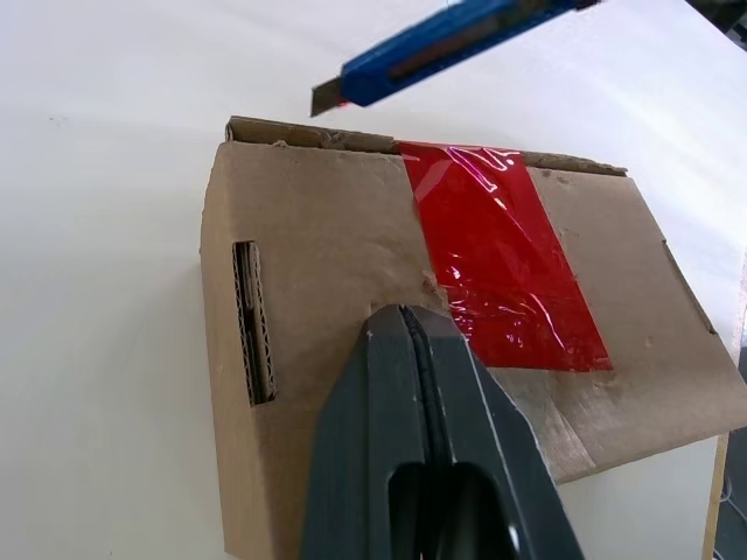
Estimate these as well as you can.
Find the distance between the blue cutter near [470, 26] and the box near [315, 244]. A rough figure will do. 6cm.
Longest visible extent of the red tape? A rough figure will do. 7cm.
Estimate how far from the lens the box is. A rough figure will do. 11cm.
